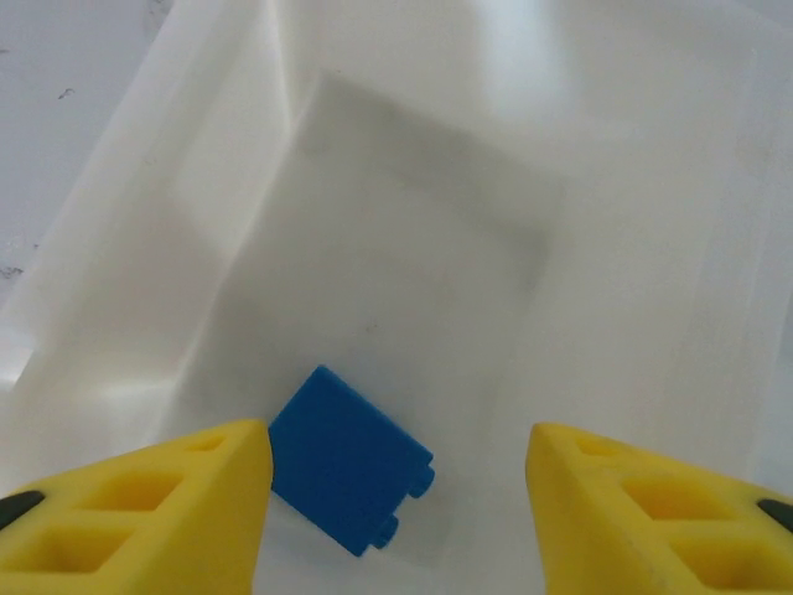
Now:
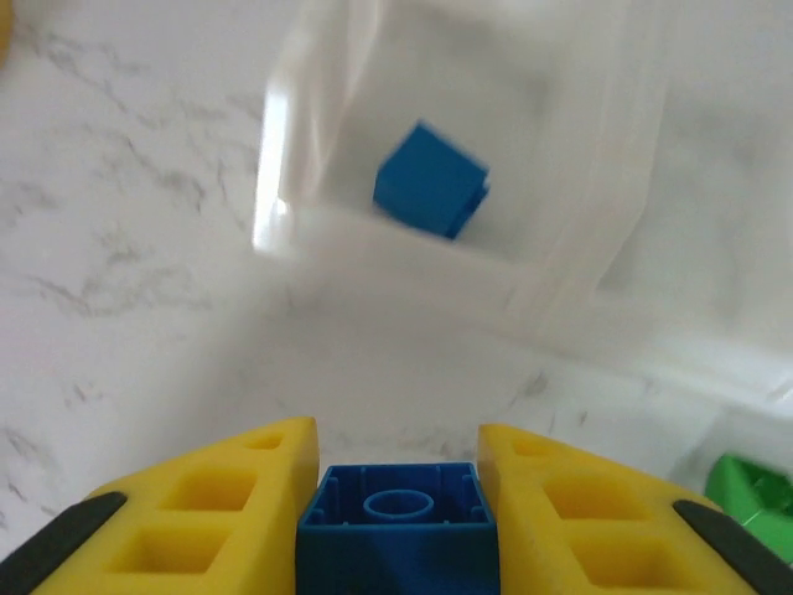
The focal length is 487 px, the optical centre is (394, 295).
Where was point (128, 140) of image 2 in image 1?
out of view
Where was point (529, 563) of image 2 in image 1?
on the gripper
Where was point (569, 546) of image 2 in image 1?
on the gripper
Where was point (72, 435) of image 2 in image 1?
out of view
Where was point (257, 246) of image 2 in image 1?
hidden
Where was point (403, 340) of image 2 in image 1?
out of view
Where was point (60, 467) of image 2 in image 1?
out of view
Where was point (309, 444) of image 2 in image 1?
on the gripper
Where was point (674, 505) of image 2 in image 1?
on the gripper
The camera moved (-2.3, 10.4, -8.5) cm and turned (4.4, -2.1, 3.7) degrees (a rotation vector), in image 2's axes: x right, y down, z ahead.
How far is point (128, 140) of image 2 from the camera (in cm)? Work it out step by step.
Match in image 1: out of view, so can't triangulate
Depth ≈ 23.0 cm
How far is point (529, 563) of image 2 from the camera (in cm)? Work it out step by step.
Match in image 1: it moves with the camera, so can't triangulate
Depth ≈ 6.2 cm
